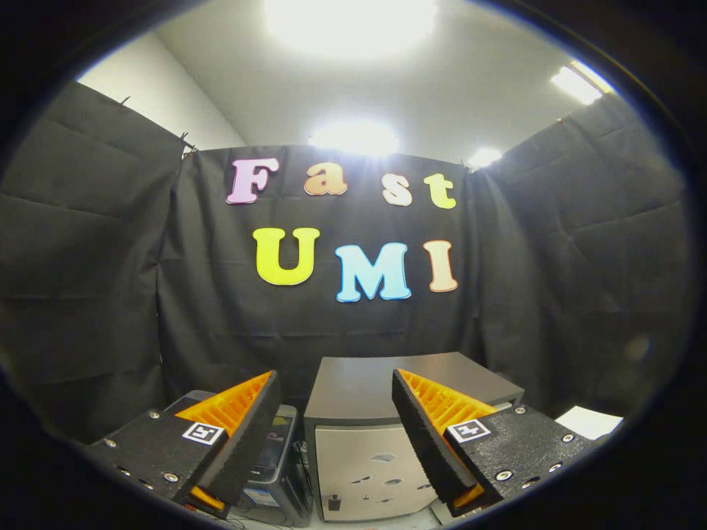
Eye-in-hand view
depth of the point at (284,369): 99 cm
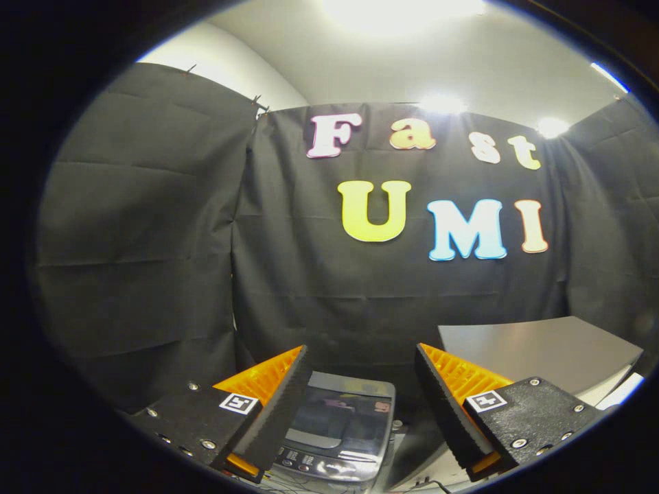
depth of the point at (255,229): 96 cm
